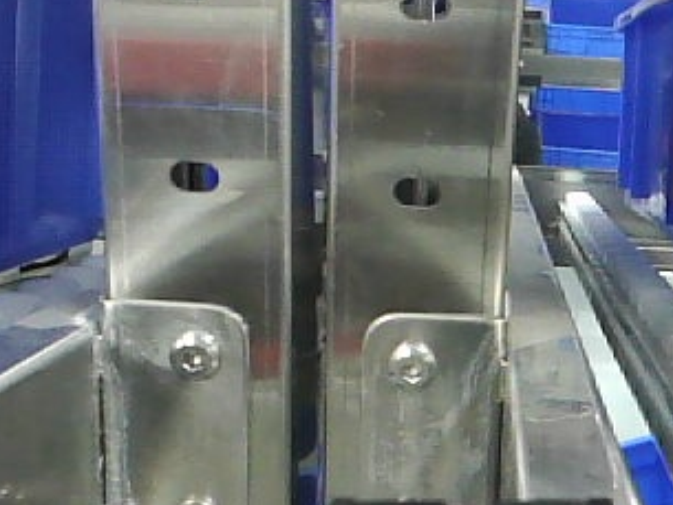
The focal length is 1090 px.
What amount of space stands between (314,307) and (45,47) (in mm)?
270

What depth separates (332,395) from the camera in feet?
0.969

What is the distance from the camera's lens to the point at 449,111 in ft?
0.894

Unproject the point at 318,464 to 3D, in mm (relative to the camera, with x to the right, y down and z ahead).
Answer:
(-5, 62, 318)

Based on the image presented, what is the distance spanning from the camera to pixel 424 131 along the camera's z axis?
0.275 meters

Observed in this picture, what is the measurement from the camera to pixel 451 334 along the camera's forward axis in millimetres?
288

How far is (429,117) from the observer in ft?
0.898

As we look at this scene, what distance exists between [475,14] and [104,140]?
9.5cm

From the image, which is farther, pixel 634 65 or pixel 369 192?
pixel 634 65

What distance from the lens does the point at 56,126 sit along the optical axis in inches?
20.46

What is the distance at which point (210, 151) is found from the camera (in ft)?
0.912

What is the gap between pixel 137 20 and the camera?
272 mm

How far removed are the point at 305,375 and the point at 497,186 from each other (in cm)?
7.7

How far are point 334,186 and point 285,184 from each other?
0.012 m

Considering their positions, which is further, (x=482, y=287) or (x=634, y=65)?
(x=634, y=65)

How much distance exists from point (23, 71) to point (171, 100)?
0.243m

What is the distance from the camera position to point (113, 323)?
29.0 cm

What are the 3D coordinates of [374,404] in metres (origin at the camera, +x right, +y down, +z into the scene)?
(0.010, 0.042, 0.299)

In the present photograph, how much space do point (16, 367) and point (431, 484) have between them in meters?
0.112

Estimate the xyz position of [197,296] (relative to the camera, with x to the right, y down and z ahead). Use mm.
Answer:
(-36, 12, 292)
